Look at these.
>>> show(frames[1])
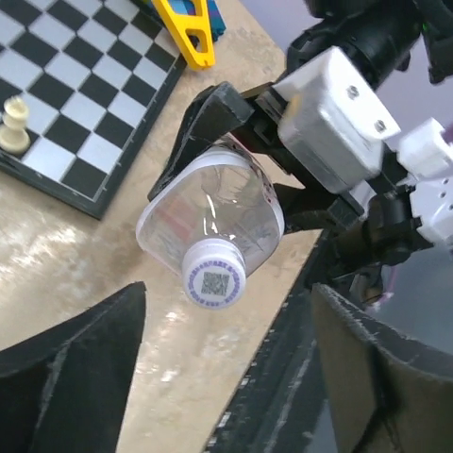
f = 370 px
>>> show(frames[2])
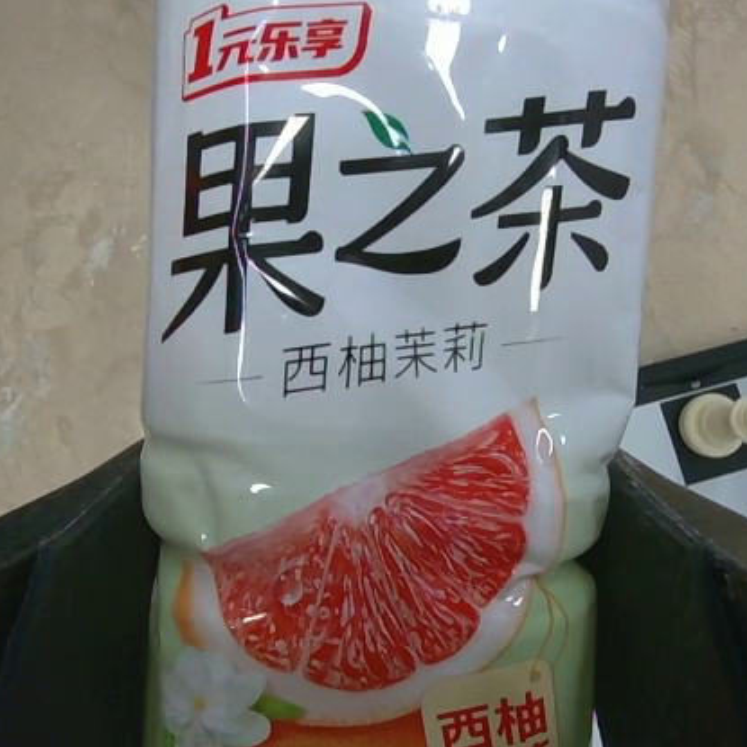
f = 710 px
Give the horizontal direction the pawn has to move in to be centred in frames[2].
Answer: left
